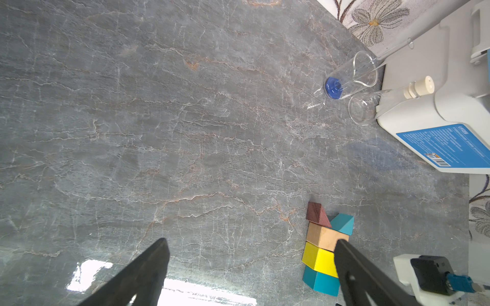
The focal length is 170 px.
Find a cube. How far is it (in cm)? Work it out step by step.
Pixel: (322, 236)
Opposite edges: (323, 248), (329, 228)
Apparent size = sqrt((329 - 323)^2 + (248 - 228)^2) = 21 px
Real size ≈ 3.0 cm
Depth = focal length * real size / apparent size = 170 * 3.0 / 21 = 24.3 cm
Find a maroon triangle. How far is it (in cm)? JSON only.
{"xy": [315, 212], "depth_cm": 27.1}
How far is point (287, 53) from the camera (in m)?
0.312
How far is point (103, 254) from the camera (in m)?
0.183
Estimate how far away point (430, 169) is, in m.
0.450
